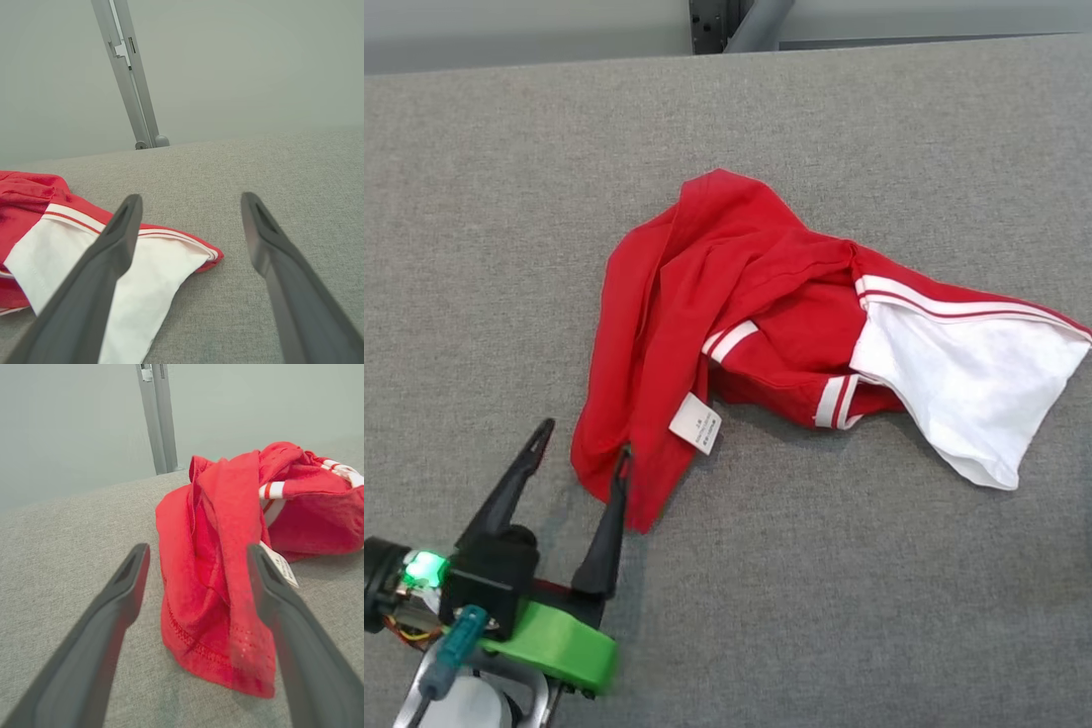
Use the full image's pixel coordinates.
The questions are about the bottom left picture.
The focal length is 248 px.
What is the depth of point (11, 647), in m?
0.167
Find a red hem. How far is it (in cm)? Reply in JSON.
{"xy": [215, 637], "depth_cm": 15.6}
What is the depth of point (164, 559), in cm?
19.3
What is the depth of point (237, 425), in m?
0.712
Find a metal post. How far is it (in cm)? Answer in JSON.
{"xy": [157, 415], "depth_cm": 62.7}
